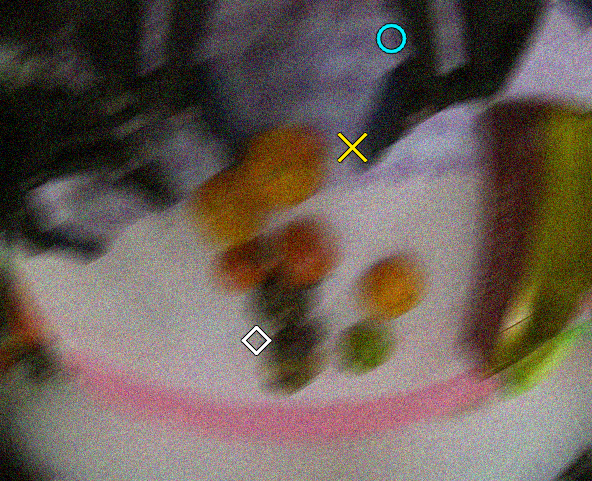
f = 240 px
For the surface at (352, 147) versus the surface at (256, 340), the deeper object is the surface at (256, 340).
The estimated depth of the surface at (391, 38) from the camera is 93mm.
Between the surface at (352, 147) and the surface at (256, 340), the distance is 166mm.
